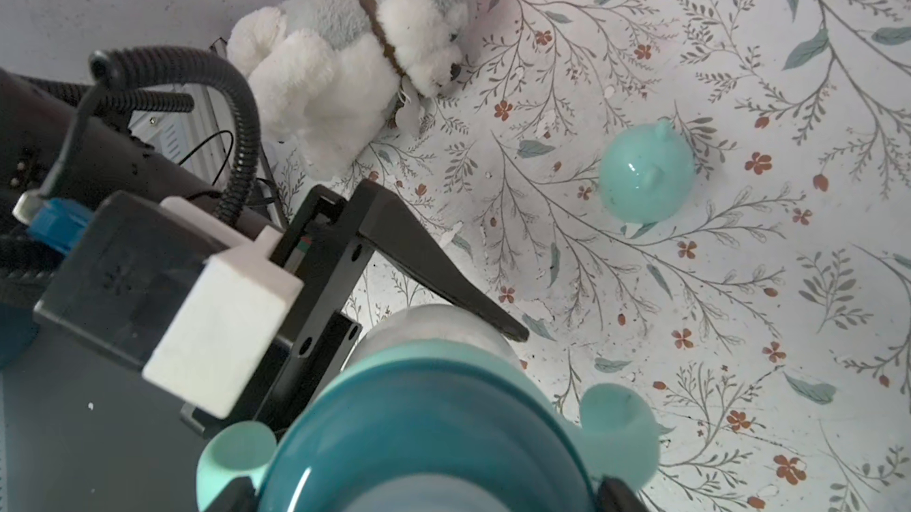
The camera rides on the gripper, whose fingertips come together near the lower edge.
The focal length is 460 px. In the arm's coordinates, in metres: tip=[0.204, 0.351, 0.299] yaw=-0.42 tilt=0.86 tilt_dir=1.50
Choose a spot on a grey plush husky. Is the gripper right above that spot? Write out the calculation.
Grey plush husky: at (324, 52)
Spot straight below the gripper: (429, 508)
Gap right in the picture ≈ -0.161 m
Gap up in the picture ≈ 0.285 m
Picture right, in the arm's axes = (cos(yaw), sin(yaw)) = (cos(-0.42), sin(-0.42)) = (0.913, -0.408)
Picture up, in the arm's axes = (-sin(yaw), cos(yaw)) = (0.408, 0.913)
Move = gap right × picture right + gap up × picture up = -0.161 × (0.913, -0.408) + 0.285 × (0.408, 0.913) = (-0.031, 0.326) m
Goal = tip + move = (0.204, 0.351) + (-0.031, 0.326) = (0.173, 0.677) m
Distance to move = √((-0.031)² + 0.326²) = 0.327 m
Lined up (within 0.02 m)? 0.327 ≥ 0.02, so no
